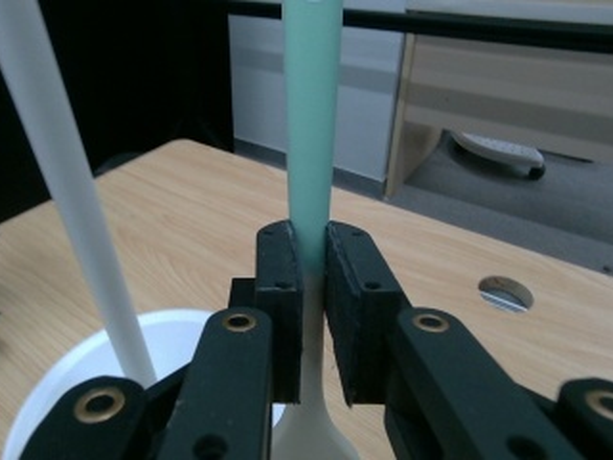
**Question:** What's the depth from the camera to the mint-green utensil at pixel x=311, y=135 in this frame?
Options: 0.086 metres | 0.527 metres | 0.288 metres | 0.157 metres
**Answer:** 0.086 metres

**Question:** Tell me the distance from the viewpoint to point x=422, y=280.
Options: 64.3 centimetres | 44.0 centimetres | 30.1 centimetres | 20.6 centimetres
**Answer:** 44.0 centimetres

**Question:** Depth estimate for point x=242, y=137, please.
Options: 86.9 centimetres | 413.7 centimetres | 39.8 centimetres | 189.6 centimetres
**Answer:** 189.6 centimetres

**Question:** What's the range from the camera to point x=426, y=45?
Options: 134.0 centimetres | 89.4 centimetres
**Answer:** 134.0 centimetres

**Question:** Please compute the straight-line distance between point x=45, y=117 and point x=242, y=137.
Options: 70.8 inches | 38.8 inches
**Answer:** 70.8 inches

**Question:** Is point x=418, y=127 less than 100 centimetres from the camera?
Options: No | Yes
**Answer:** No

